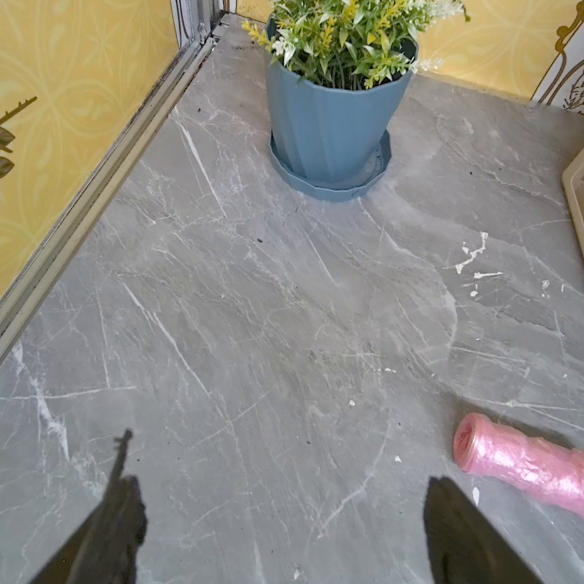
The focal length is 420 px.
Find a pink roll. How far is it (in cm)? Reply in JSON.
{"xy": [561, 475], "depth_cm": 28.9}
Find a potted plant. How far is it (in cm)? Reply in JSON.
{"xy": [348, 21], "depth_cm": 30.5}
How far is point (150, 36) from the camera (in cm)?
52.1
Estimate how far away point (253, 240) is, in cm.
40.7
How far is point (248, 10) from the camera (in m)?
0.602
